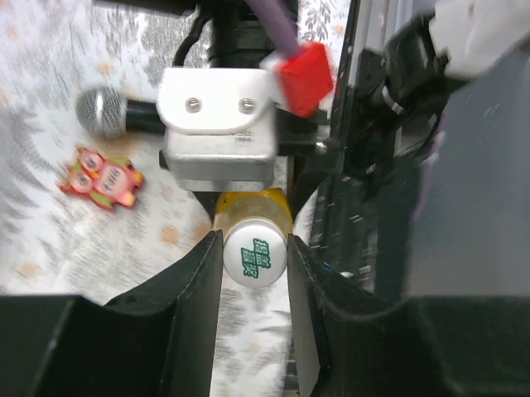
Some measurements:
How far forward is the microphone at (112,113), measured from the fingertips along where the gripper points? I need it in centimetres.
18
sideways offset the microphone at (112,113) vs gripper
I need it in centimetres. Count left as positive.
14
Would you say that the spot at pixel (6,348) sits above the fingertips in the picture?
no
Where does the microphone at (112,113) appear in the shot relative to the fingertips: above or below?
above
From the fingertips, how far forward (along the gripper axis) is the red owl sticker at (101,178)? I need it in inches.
5
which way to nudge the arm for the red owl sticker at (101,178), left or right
left
